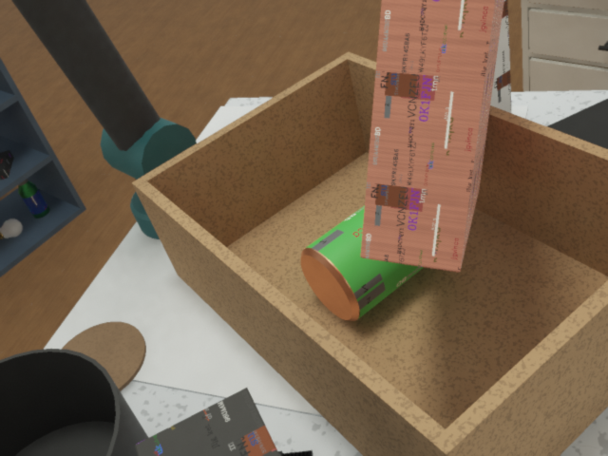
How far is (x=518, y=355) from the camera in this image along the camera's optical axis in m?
0.532

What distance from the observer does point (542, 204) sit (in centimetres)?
58.4

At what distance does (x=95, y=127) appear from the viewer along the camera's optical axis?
2.263 meters

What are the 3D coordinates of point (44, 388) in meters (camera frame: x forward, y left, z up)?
(0.552, 0.207, -0.128)

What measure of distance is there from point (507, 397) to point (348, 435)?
0.161m

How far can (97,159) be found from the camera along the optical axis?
2111mm

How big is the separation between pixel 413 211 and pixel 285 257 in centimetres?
29.2

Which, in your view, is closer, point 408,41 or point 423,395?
point 408,41

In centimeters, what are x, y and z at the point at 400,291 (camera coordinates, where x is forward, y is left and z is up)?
(60.9, -8.5, -5.6)

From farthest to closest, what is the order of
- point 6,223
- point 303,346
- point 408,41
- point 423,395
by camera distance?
point 6,223, point 423,395, point 303,346, point 408,41

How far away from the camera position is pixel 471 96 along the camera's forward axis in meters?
0.371

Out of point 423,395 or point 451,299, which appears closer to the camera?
point 423,395

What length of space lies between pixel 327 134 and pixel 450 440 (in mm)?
421

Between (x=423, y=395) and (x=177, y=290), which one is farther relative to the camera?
(x=177, y=290)

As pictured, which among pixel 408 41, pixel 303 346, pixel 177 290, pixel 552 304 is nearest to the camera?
pixel 408 41

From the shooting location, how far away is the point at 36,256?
1813mm

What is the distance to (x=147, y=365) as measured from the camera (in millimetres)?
616

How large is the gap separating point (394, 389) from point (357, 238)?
18.6 centimetres

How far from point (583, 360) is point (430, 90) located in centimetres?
19.1

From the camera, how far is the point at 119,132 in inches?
26.13

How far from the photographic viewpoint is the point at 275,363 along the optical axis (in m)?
0.562

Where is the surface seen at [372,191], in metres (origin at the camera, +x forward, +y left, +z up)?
(0.401, -0.040, 0.021)

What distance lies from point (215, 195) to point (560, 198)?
0.313 metres
